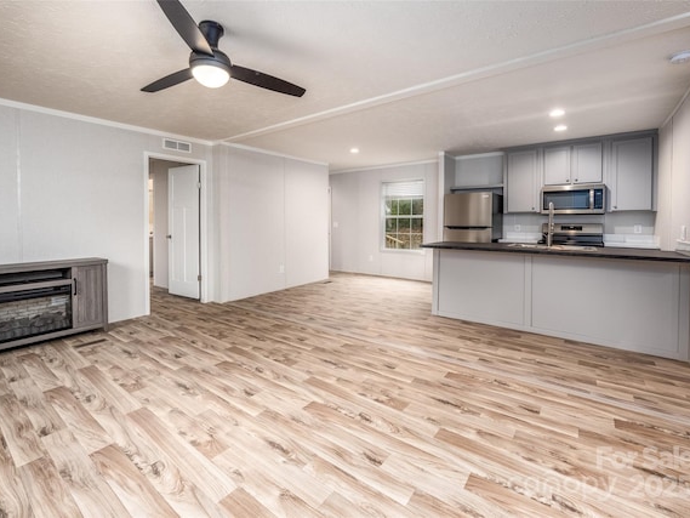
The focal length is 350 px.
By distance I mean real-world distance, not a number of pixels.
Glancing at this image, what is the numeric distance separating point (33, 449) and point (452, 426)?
2433 mm

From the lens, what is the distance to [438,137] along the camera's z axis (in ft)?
17.0

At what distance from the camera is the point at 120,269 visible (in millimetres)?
4404

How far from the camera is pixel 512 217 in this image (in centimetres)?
622

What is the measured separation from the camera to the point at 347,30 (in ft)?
7.57

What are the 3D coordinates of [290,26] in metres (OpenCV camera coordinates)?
(-0.36, -1.51, 2.23)

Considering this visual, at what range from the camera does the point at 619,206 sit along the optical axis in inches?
201

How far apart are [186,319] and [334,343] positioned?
2.14 meters

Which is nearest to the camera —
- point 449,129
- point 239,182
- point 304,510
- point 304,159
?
point 304,510

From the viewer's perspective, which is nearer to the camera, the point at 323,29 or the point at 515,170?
the point at 323,29

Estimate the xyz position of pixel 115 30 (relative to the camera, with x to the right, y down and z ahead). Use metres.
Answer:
(-1.53, -1.51, 2.25)

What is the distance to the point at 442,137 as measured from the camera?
518cm

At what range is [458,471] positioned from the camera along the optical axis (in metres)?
1.80

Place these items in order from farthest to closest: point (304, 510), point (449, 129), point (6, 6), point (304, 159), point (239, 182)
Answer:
1. point (304, 159)
2. point (239, 182)
3. point (449, 129)
4. point (6, 6)
5. point (304, 510)

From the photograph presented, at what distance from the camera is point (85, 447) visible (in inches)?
74.8

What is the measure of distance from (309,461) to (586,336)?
3.38 meters

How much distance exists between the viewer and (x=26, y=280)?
3.42 meters

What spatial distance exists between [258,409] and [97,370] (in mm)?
1618

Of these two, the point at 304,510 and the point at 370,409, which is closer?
the point at 304,510

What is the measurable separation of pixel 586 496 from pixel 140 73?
410 cm

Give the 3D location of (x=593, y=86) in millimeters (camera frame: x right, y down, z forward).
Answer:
(2296, -1596, 3292)

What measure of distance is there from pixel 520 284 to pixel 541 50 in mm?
2469

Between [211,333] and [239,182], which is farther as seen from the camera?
[239,182]
